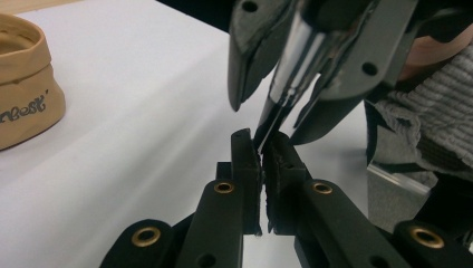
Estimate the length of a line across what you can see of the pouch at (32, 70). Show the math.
Physical span: about 9.1 cm
Opposite edges: (32, 24), (32, 136)
Span in the image = 136 - 24 = 112 px
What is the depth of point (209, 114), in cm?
29.0
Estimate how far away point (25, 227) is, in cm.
16.3
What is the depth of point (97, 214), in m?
0.181
